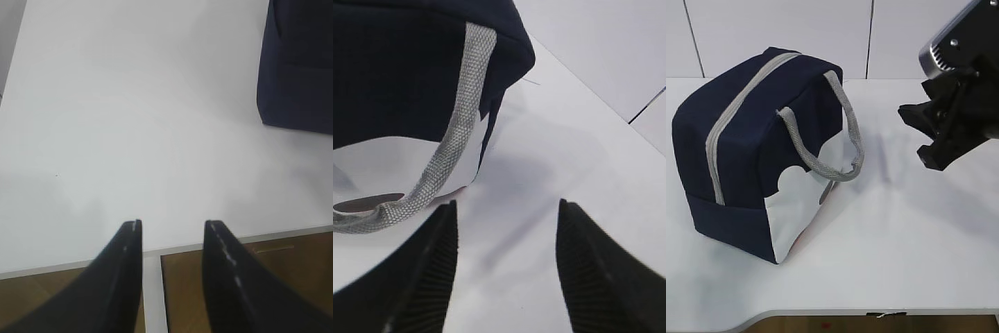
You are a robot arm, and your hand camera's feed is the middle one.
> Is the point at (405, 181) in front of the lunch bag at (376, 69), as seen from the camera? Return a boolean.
False
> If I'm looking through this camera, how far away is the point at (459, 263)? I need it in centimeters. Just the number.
33.6
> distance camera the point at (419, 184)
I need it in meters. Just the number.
0.217
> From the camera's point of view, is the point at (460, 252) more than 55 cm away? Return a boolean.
False
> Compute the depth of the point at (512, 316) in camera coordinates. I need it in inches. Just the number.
12.8
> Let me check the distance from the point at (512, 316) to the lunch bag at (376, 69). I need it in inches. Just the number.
9.8
